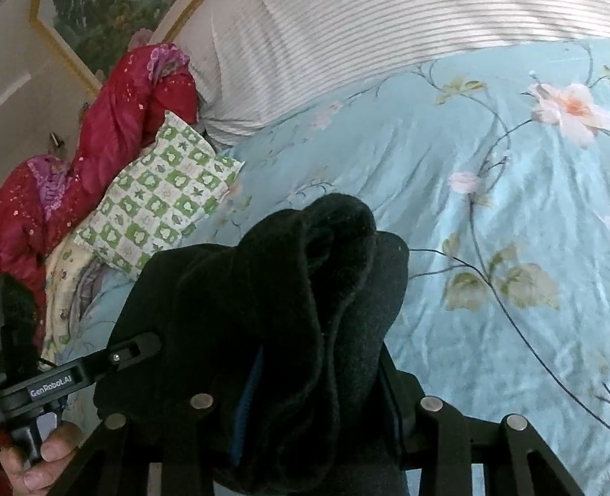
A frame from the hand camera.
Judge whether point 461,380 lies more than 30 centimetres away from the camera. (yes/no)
No.
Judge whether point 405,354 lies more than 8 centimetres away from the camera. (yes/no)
Yes.
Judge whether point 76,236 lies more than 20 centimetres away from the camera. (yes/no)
Yes.
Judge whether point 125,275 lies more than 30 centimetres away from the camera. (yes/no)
Yes.
